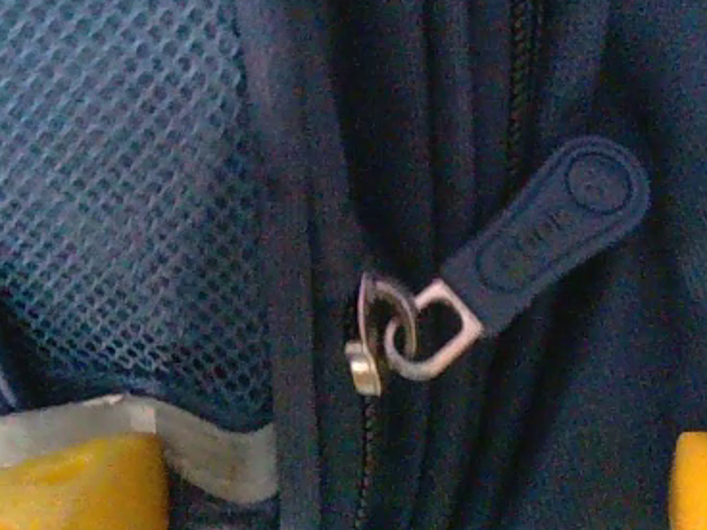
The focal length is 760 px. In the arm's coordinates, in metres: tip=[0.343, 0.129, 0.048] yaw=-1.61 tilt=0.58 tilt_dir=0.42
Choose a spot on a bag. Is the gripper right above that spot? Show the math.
Bag: at (225, 35)
Where the gripper would land: (427, 464)
Gap right in the image ≈ -0.012 m
Gap up in the image ≈ 0.049 m
Image right, in the arm's axes = (cos(yaw), sin(yaw)) = (cos(-1.61), sin(-1.61)) = (-0.039, -0.999)
Image up, in the arm's axes = (-sin(yaw), cos(yaw)) = (0.999, -0.039)
Move = gap right · image right + gap up · image up = -0.012 · (-0.039, -0.999) + 0.049 · (0.999, -0.039) = (0.049, 0.010) m
Target = tip + move = (0.343, 0.129) + (0.049, 0.010) = (0.392, 0.139) m
Length of the move = √(0.049² + 0.010²) = 0.050 m
Lined up (within 0.02 m)? 0.050 ≥ 0.02, so no
